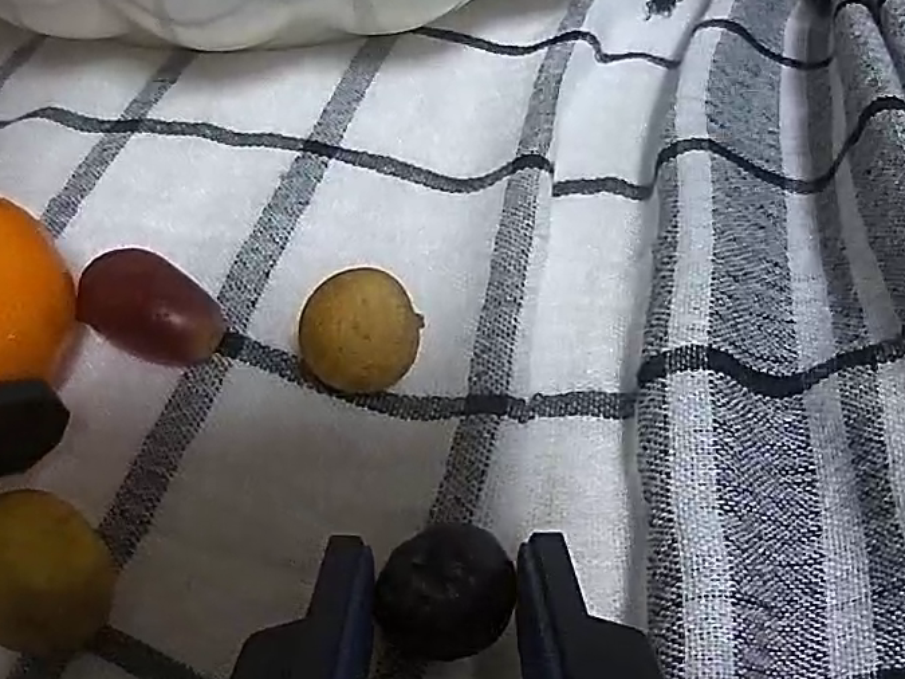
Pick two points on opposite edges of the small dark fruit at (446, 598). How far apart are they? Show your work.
Actual span ≈ 2.1 cm
Edge pixels: (446, 522), (446, 662)
Apparent span = 662 − 522 = 140 px
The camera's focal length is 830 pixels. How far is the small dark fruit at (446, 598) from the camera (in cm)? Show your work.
Distance from the camera = focal length × actual span / apparent span = 830 × 2.1 / 140 = 12.4 cm
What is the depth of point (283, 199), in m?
0.185
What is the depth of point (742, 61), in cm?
21.9
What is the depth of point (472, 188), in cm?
19.0
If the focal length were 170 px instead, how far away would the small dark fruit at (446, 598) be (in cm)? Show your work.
Distance from the camera = focal length × actual span / apparent span = 170 × 2.1 / 140 = 2.5 cm
